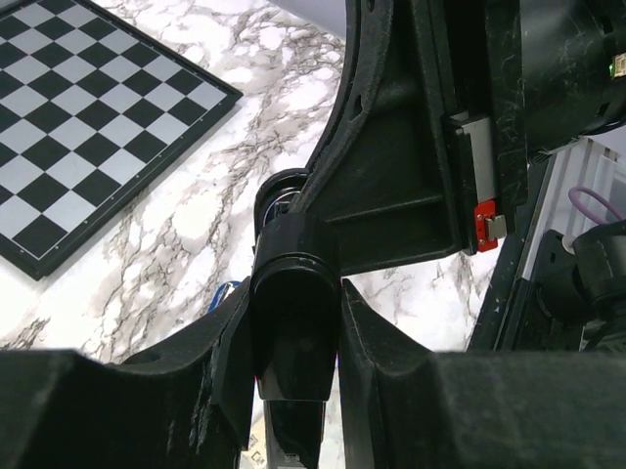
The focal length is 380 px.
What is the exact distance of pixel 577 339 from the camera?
43.6cm

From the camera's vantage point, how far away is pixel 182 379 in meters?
0.061

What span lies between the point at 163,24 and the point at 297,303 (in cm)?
59.9

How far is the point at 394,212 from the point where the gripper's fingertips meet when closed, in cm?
4.7

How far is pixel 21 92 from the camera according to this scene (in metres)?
0.435

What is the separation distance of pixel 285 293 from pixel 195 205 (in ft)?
1.172

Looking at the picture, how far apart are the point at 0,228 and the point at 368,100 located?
401mm

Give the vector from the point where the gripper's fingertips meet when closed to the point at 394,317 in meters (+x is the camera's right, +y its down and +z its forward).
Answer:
(0.093, 0.066, 0.269)

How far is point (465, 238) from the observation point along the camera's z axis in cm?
14.2

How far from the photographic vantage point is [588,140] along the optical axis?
23.80 inches

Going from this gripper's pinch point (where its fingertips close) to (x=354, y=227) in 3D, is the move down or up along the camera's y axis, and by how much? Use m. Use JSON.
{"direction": "up", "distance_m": 0.023}

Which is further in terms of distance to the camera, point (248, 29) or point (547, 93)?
point (248, 29)

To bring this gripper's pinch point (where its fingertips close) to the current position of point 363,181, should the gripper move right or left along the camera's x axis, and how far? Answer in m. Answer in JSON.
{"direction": "right", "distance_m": 0.024}

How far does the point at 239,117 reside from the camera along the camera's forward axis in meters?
0.502

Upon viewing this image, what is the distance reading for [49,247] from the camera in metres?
0.364

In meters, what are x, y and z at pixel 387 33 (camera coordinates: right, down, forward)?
(0.021, -0.061, 0.113)

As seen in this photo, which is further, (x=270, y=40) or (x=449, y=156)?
(x=270, y=40)

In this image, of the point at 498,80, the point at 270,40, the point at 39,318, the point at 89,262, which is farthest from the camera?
the point at 270,40

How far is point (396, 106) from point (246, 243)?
1.043 feet

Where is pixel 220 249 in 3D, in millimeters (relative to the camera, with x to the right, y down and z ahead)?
(-103, 11, 416)

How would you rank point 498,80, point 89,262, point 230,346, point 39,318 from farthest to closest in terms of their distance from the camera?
point 89,262 → point 39,318 → point 498,80 → point 230,346

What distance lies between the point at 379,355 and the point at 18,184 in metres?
0.449

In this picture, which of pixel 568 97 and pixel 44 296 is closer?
pixel 568 97

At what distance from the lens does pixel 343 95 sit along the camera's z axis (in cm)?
14.8

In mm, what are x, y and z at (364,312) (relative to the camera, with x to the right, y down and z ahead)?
(13, 20, 105)

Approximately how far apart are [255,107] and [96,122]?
0.193 m

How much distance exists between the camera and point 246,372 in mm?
114
